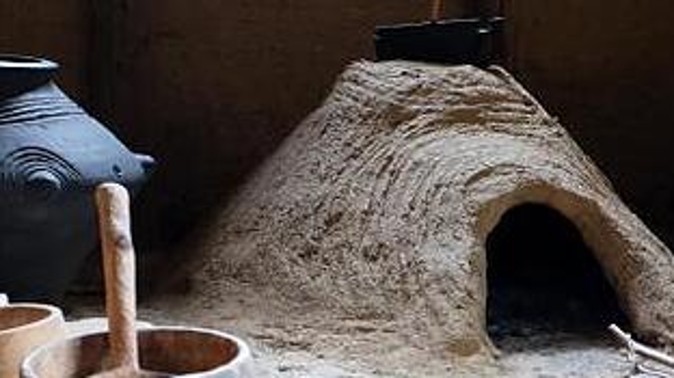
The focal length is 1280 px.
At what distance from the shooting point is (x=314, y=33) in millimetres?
5334

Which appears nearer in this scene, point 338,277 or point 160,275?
point 338,277

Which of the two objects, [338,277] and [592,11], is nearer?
[338,277]

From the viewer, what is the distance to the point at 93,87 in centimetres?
509

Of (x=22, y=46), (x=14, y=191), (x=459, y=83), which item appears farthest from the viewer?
(x=22, y=46)

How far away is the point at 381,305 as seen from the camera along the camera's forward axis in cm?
374

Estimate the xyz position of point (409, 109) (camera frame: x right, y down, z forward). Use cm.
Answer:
(23, -25, 407)

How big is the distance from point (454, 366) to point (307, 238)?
70 centimetres

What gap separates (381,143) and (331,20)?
1.42m

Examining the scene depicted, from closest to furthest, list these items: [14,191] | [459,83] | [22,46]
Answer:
[14,191] → [459,83] → [22,46]

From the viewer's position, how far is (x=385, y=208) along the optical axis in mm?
3907

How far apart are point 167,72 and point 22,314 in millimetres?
3879

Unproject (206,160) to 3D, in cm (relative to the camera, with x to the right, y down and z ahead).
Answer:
(-54, -11, 529)

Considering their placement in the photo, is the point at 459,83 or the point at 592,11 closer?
the point at 459,83

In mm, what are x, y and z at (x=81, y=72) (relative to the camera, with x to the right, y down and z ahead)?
(-1017, -463, 5123)

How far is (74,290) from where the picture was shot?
4.46 meters

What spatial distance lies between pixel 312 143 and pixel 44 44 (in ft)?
4.56

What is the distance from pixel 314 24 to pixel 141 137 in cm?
85

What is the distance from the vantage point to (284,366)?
11.3ft

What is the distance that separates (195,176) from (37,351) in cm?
414

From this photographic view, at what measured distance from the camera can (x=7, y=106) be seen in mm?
3533

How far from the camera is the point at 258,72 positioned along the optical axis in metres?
5.29

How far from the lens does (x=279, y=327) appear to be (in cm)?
375
